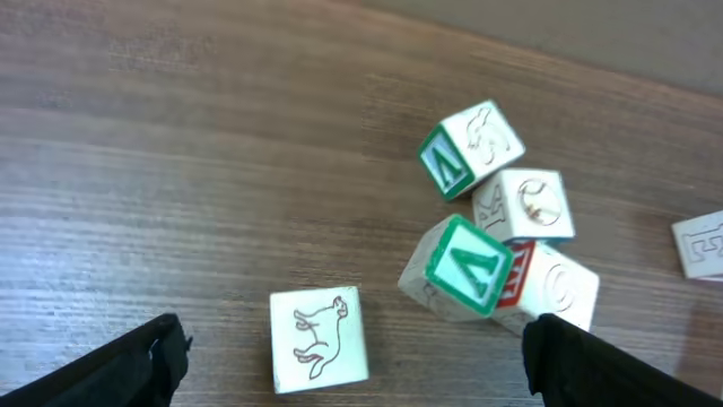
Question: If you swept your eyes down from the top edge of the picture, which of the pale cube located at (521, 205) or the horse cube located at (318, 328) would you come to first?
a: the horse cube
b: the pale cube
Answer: b

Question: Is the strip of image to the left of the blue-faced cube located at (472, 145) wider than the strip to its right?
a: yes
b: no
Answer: a

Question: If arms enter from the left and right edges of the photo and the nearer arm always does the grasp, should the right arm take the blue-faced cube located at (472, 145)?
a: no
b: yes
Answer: b

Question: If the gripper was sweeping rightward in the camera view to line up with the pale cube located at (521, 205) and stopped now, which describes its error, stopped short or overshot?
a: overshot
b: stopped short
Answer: b

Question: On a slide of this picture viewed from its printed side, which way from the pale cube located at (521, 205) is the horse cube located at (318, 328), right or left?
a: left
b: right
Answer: a

